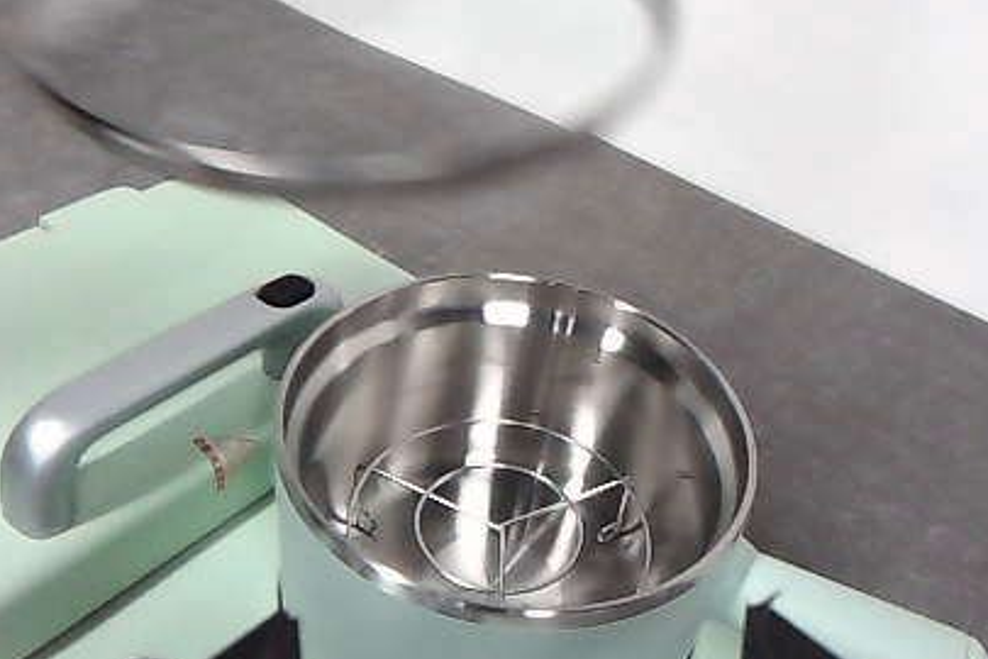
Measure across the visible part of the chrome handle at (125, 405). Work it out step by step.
True size ≈ 12.7 cm
Opposite edges: (2, 506), (288, 274)
Size in the image = sqrt((288 - 2)^2 + (506 - 274)^2) = 368 px
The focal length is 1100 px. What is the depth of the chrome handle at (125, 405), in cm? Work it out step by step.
Distance from the camera = focal length * true size / size in the image = 1100 * 12.7 / 368 = 38.0 cm
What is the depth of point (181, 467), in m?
0.39
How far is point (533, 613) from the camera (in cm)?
30.0
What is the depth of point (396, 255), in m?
0.65
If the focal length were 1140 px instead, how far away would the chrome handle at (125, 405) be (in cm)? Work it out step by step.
Distance from the camera = focal length * true size / size in the image = 1140 * 12.7 / 368 = 39.3 cm
